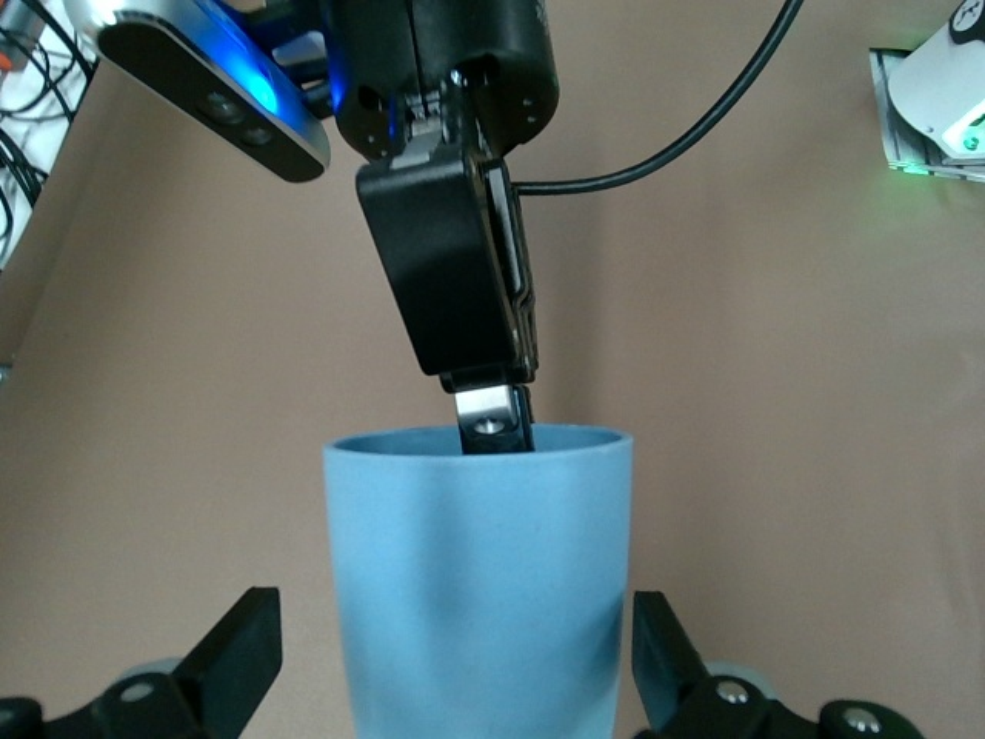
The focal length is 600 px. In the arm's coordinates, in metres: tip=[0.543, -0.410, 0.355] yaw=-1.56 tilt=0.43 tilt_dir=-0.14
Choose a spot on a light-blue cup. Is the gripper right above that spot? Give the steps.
Light-blue cup: at (480, 562)
Going straight down, the gripper lands at: (459, 601)
Gap right in the picture ≈ 0.005 m
Gap up in the picture ≈ 0.010 m
Picture right, in the arm's axes = (cos(yaw), sin(yaw)) = (cos(-1.56), sin(-1.56)) = (0.011, -1.000)
Picture up, in the arm's axes = (-sin(yaw), cos(yaw)) = (1.000, 0.011)
Move = gap right × picture right + gap up × picture up = 0.005 × (0.011, -1.000) + 0.010 × (1.000, 0.011) = (0.010, -0.005) m
Target = tip + move = (0.543, -0.410) + (0.010, -0.005) = (0.553, -0.415) m
Length of the move = √(0.010² + (-0.005)²) = 0.011 m
Lined up (within 0.02 m)? 0.011 < 0.02, so yes
